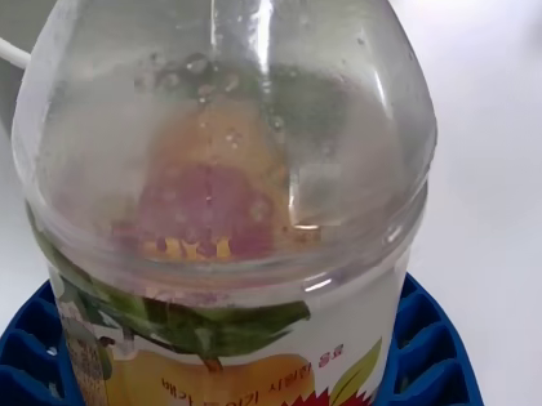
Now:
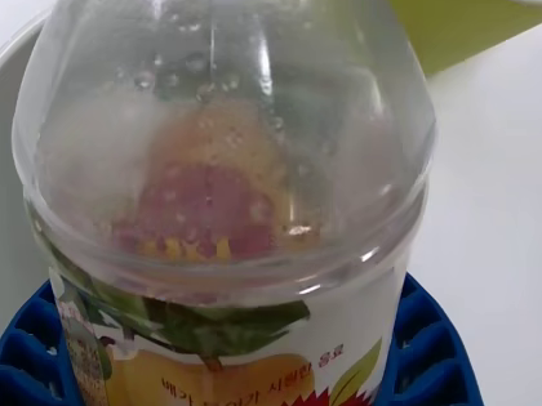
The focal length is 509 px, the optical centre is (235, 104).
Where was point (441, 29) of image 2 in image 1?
out of view
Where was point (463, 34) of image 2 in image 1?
out of view
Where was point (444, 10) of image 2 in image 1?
out of view
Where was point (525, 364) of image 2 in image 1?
[431, 267]
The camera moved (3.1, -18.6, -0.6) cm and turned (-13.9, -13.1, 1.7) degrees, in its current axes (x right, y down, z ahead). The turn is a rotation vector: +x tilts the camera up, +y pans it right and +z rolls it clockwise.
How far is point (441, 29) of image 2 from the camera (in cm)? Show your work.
Match in image 1: out of view, so can't triangulate
Depth ≈ 33.1 cm
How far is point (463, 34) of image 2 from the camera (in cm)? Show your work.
Match in image 1: out of view, so can't triangulate
Depth ≈ 33.2 cm
